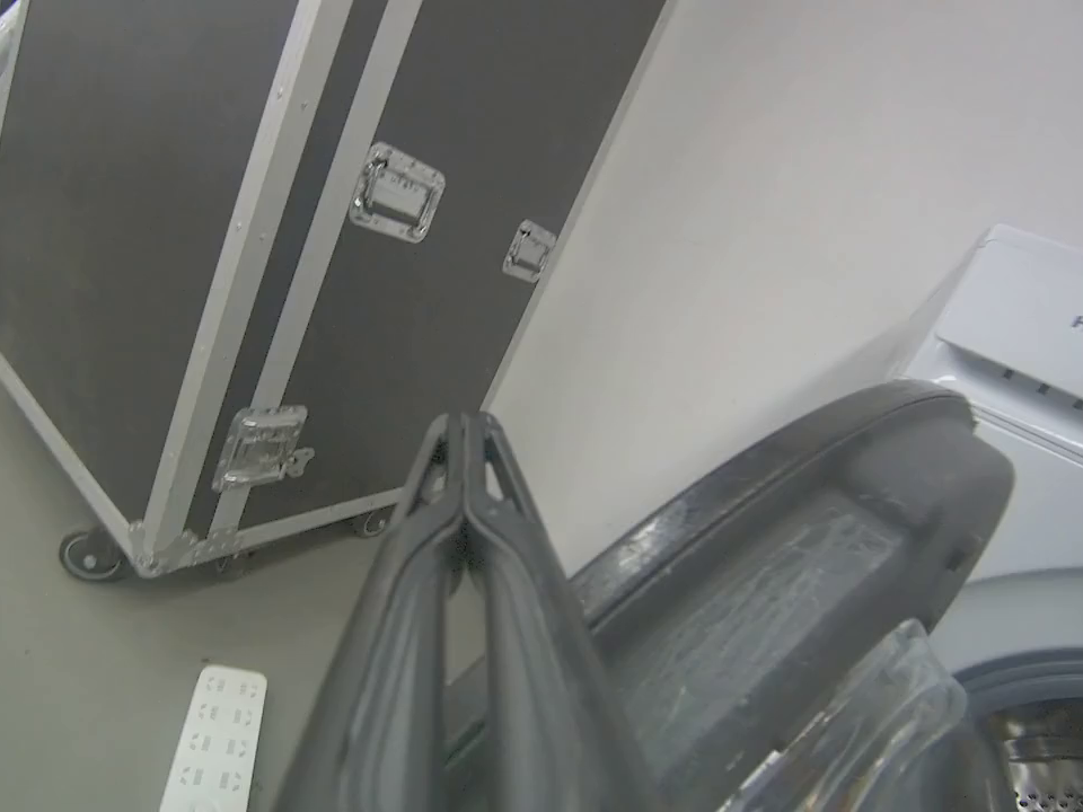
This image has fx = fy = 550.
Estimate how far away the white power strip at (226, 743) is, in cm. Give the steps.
Real span ~ 10.4 cm
Edges: (179, 736), (257, 748)
Span in the image = sqrt((257 - 179)**2 + (748 - 736)**2) = 79 px
Depth = focal length * real span / span in the image = 550 * 10.4 / 79 = 72.4 cm
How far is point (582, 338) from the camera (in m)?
1.18
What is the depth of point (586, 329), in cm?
117.4
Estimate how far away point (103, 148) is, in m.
0.83
